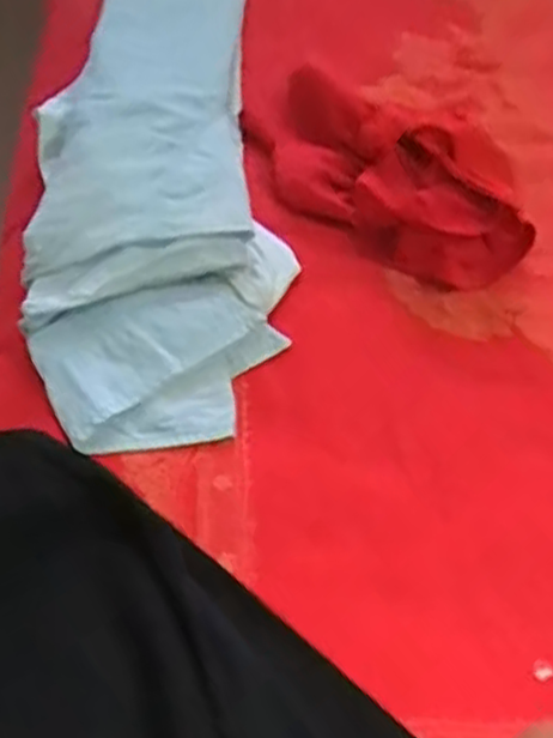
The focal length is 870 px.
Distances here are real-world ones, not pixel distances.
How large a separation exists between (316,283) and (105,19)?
27.0cm

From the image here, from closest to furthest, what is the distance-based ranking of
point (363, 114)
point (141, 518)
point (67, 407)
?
point (141, 518) < point (67, 407) < point (363, 114)

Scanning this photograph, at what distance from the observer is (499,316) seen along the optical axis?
60.1 centimetres

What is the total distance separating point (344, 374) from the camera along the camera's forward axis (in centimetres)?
55.0

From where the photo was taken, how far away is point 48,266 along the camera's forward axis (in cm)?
54.1

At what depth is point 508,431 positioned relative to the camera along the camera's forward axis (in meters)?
0.55

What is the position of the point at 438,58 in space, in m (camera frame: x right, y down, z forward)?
(0.131, -0.252, 0.759)

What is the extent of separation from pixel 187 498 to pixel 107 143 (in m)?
0.24

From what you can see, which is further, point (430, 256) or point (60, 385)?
point (430, 256)

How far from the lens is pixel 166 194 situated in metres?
0.56

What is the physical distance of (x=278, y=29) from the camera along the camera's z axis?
0.72 m

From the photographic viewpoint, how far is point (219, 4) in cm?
76.6

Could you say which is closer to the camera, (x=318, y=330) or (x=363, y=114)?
(x=318, y=330)

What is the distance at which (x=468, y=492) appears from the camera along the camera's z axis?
525 mm

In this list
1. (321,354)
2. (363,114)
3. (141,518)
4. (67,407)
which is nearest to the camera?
(141,518)

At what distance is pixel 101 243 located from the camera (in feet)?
1.77

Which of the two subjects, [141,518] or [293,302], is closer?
[141,518]

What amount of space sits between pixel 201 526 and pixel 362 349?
0.17 metres

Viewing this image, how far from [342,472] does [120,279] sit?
0.18 meters

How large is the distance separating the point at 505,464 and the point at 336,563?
0.420 feet

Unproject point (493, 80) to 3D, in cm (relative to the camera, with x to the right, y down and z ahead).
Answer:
(17.5, -23.2, 75.6)

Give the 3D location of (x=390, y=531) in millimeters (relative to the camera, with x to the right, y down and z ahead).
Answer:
(65, 94, 501)

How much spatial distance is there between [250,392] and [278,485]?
6.3 centimetres
